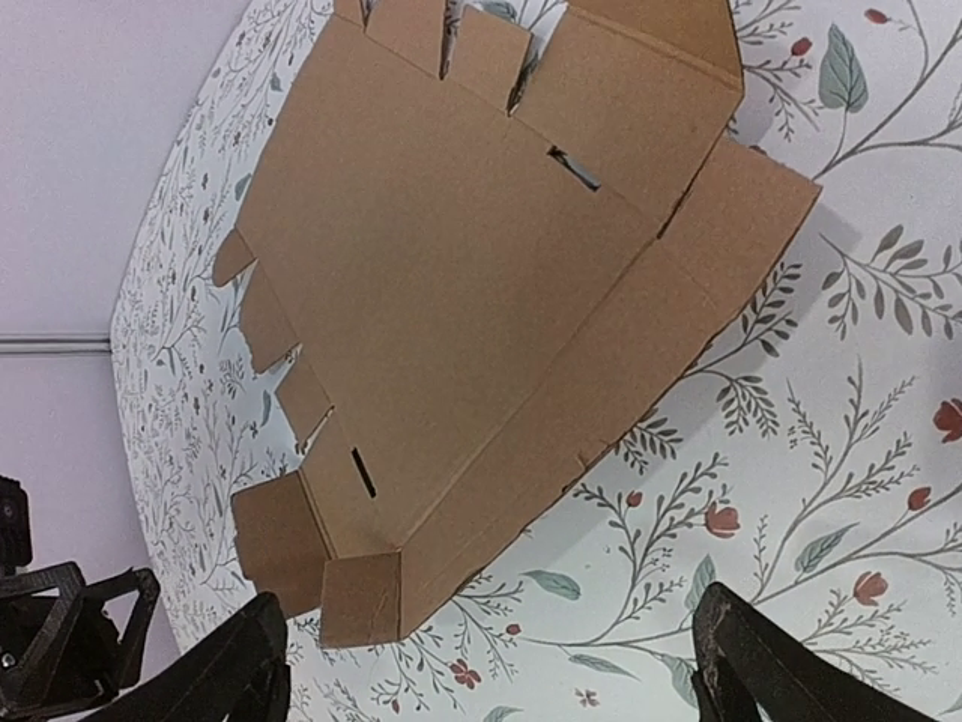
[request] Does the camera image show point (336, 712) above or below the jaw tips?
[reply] below
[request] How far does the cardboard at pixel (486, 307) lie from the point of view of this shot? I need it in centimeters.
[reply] 20.9 centimetres
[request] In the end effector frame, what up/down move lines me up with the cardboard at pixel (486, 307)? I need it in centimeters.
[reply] up 1.8 centimetres
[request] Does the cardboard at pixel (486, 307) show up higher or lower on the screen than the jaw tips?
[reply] higher
